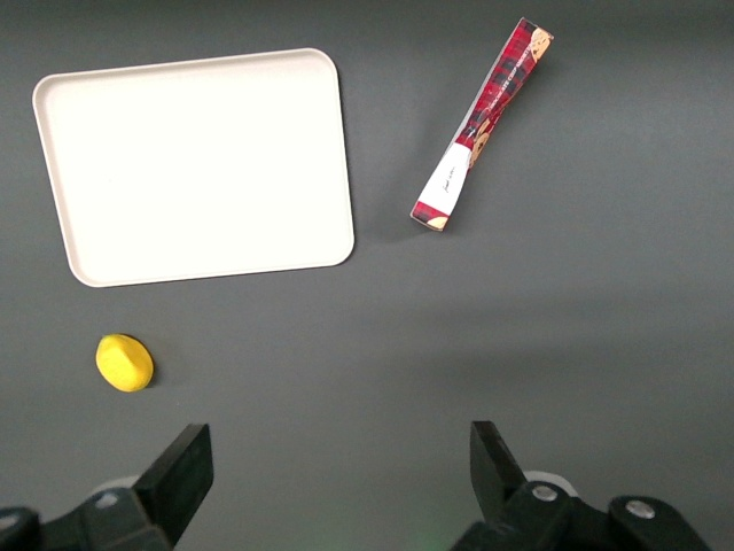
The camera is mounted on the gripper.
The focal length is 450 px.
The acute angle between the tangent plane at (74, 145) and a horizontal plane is 1 degree.
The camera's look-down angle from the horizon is 80 degrees.
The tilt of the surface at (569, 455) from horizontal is 0 degrees.
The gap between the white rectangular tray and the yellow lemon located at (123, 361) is 6.4 cm.
